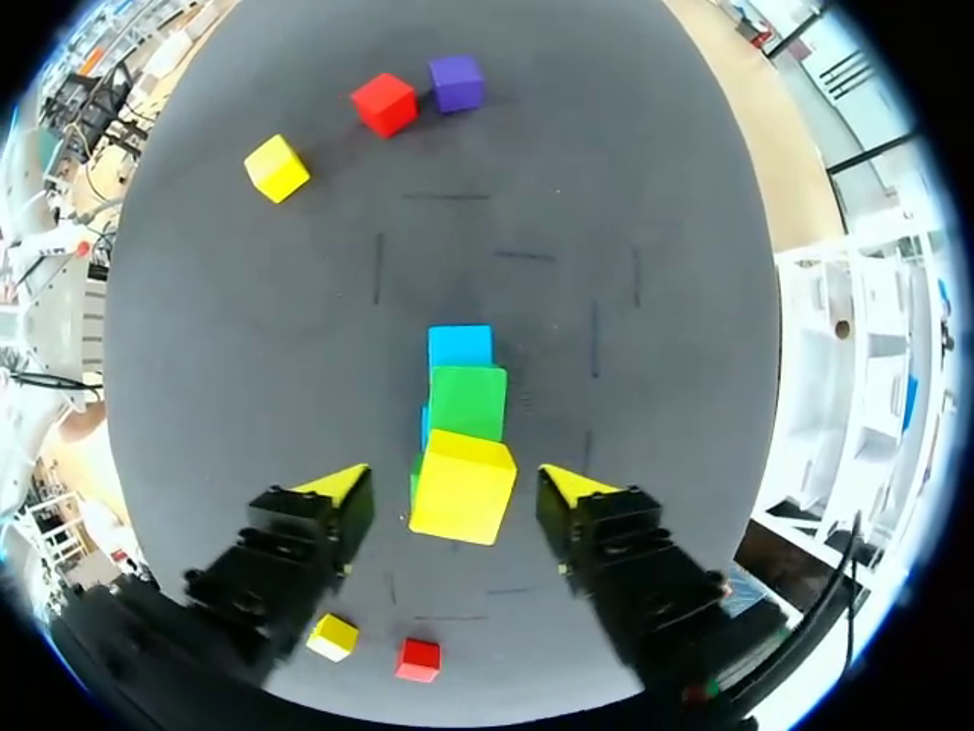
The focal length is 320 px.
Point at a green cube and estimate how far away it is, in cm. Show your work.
Location: (467, 395)
Edges: (429, 399), (504, 404)
Size in pixels = √((504 − 429)² + (404 − 399)²) = 75 px
Physical size ≈ 2.9 cm
Depth = focal length × physical size ÷ size in pixels = 320 × 2.9 ÷ 75 = 12.4 cm
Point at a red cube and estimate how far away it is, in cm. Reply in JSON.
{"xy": [387, 107], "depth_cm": 14.8}
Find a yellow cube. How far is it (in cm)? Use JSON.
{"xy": [276, 168], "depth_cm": 14.7}
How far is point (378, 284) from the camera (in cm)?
18.0
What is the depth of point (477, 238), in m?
0.18
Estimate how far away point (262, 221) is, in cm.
17.5
